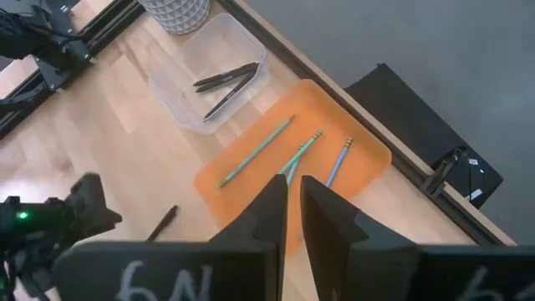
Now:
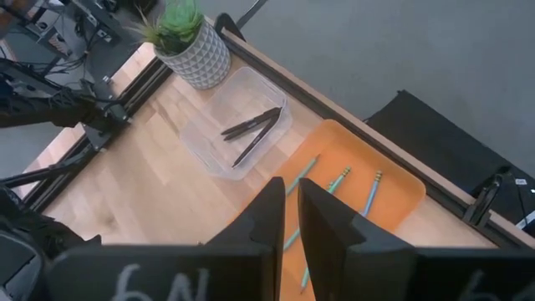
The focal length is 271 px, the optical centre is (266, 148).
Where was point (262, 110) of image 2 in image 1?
[239, 64]
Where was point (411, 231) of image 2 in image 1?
[373, 196]
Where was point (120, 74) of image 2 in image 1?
[83, 6]
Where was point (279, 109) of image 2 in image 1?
[257, 65]
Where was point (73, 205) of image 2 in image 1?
[24, 146]
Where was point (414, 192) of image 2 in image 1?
[379, 160]
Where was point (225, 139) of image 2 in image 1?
[197, 90]
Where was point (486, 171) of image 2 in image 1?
[447, 146]
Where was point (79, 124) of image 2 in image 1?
[31, 58]
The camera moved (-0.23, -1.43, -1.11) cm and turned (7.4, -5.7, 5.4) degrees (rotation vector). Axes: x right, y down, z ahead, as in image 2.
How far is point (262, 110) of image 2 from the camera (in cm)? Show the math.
Match in image 1: (239, 64)
Lens distortion: small
Corrected for the turn = (239, 64) rotated by (-7.4, 5.7, -5.4) degrees = (261, 103)
Shift in y = 103 − 110 = -7 px, too small to triangulate
Depth by eye ≈ 57.4 cm
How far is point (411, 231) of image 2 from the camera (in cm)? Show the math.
Match in image 1: (373, 196)
Lens distortion: small
Corrected for the turn = (373, 196) rotated by (-7.4, 5.7, -5.4) degrees = (416, 224)
Shift in y = 224 − 231 = -7 px, too small to triangulate
Depth by eye ≈ 40.0 cm
